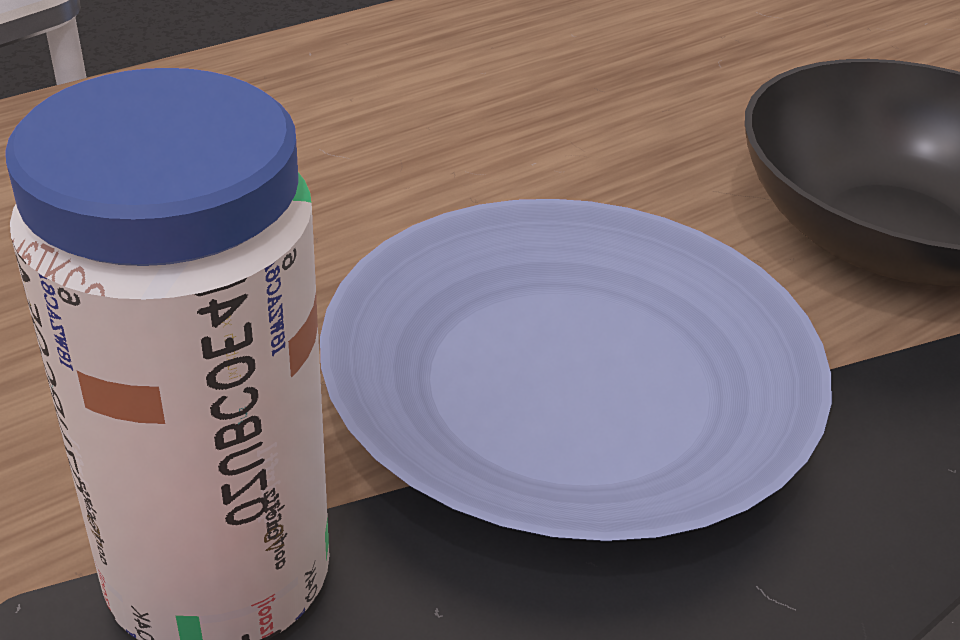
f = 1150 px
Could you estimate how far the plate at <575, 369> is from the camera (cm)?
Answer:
41.6 cm
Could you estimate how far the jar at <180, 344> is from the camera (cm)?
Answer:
24.4 cm
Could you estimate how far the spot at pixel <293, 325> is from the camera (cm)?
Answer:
26.4 cm
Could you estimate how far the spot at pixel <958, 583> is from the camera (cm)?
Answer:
35.5 cm
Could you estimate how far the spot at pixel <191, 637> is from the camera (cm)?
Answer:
31.0 cm
